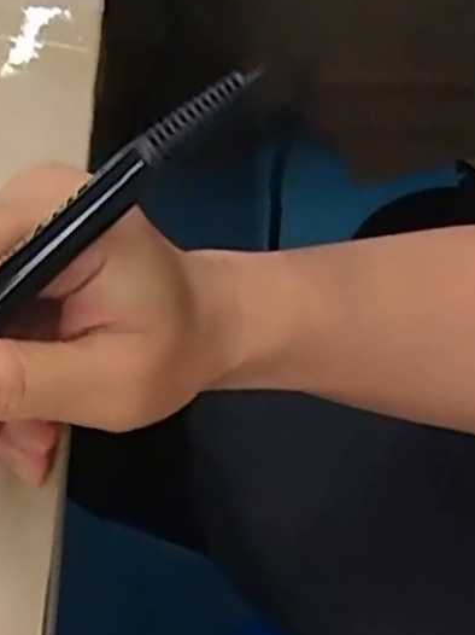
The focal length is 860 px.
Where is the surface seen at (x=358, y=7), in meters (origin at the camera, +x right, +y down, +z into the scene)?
(0.161, -0.411, 1.149)

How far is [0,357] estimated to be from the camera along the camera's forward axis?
22.4 cm

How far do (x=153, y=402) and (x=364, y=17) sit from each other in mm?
1024

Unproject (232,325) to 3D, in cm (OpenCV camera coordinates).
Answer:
(-0.2, 0.3, 28.7)

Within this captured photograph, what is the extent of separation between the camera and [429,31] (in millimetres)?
1196

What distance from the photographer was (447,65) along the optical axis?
125.4 centimetres

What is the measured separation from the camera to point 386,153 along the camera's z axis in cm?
139.3

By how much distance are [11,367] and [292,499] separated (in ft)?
1.071

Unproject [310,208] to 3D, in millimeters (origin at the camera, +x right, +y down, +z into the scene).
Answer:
(122, -184, 1451)

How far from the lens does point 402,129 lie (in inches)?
53.41

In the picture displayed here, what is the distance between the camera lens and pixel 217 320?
284 millimetres

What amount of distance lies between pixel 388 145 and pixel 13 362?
122.8cm

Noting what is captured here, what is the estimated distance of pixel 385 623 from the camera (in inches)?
18.43

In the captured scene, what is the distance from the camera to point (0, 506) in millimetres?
283

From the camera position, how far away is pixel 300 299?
30.3 cm
